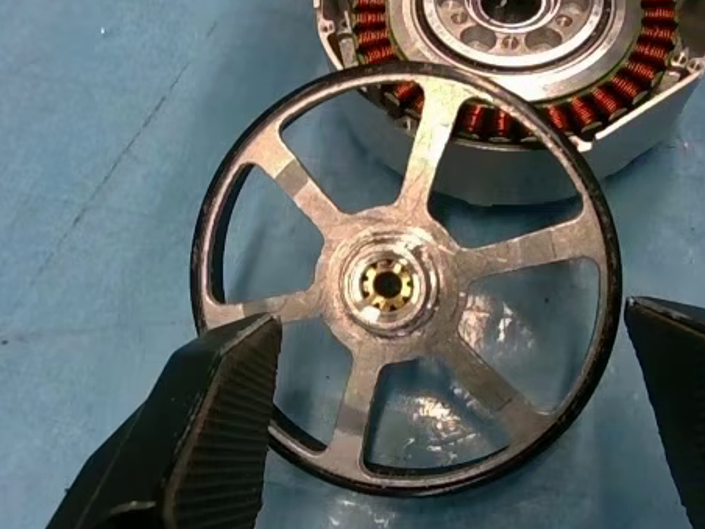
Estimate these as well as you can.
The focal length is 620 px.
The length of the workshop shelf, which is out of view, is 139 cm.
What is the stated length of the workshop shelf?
139 cm
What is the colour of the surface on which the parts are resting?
Blue
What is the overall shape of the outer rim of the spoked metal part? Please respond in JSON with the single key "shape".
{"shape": "circle"}
Quick one: the spot at (292, 389) or the spoked rotor at pixel (409, 294), which is farther out from the camera? Tell me briefly.
The spot at (292, 389), by depth.
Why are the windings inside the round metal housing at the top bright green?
The windings are in fact a reddish copper colour, not bright green.
